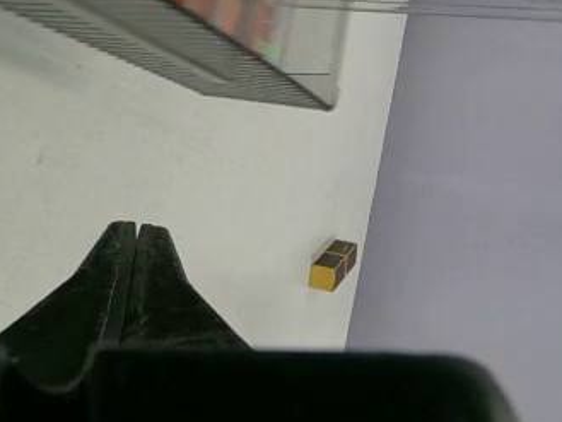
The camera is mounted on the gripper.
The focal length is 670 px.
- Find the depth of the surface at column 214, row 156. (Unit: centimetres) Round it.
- Around 40 centimetres.
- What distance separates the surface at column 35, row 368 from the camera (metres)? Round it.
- About 0.07 metres.
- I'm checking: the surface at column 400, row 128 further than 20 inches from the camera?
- yep
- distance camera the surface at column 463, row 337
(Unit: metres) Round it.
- I'd say 0.85 metres.
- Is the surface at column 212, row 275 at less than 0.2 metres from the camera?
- nope
